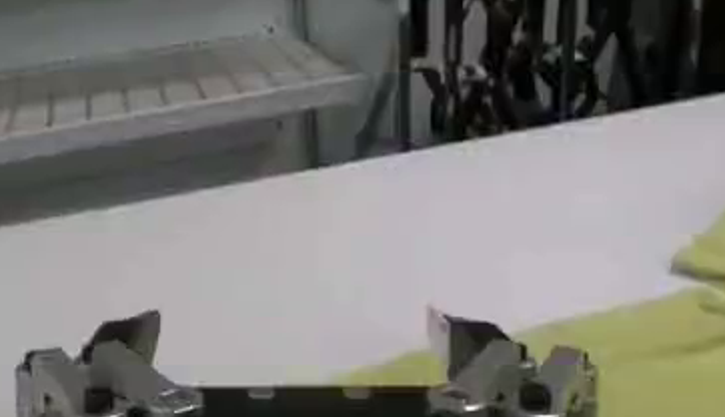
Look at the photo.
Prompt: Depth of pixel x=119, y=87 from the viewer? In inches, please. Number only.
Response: 40.7

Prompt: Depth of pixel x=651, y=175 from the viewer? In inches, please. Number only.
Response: 21.4

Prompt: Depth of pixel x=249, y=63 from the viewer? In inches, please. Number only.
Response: 44.1

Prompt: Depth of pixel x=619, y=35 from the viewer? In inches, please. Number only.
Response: 57.7

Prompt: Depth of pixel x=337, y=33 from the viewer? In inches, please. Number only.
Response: 43.2

